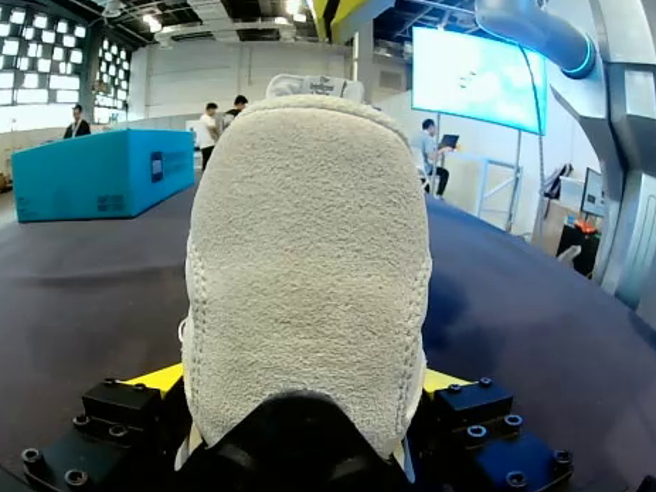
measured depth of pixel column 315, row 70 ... 5854 millimeters
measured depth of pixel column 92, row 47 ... 3429 millimeters
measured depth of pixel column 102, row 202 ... 372 millimeters
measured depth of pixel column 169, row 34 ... 4539 millimeters
